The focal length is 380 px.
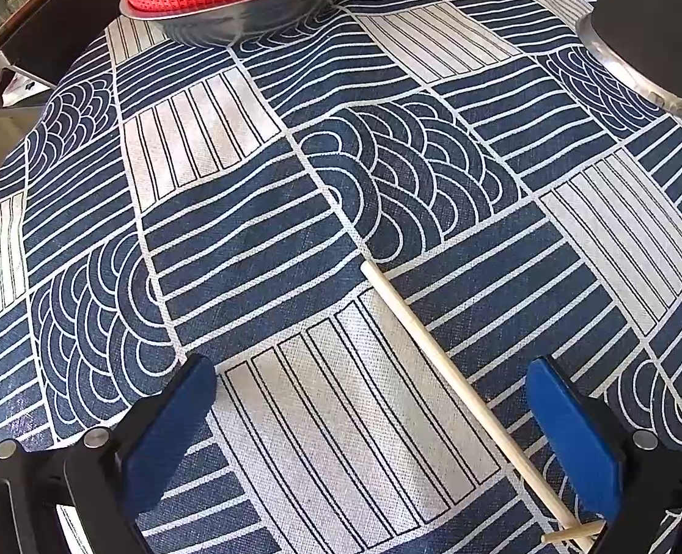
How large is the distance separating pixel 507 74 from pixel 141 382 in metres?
0.22

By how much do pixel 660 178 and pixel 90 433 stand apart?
24.8cm

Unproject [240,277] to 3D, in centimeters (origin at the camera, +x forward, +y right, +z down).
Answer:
(13.0, -3.6, 0.0)

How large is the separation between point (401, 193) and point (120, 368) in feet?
0.41

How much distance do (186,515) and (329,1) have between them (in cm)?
26.1

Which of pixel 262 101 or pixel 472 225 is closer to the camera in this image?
pixel 472 225

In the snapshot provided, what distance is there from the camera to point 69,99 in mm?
185

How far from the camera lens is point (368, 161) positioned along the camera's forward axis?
0.14m

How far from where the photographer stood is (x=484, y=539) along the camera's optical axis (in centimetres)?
9.1

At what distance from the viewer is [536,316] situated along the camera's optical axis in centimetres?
11.7

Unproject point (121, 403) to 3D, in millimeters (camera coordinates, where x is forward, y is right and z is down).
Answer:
(115, -80, 47)

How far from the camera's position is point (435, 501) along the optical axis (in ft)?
0.32

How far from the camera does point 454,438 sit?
105 mm

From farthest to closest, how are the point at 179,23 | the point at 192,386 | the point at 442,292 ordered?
the point at 179,23
the point at 442,292
the point at 192,386

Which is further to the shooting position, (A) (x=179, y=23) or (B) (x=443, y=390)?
(A) (x=179, y=23)

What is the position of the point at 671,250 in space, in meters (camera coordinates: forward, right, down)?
(0.121, 0.148, -0.009)

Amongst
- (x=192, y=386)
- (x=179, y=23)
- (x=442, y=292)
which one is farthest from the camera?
(x=179, y=23)

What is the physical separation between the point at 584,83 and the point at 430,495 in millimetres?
219

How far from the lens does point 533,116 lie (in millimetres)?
152

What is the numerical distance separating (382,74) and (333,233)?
0.306ft

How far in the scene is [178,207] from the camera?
0.14 m

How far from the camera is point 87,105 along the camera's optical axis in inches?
7.22

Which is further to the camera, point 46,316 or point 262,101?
point 262,101
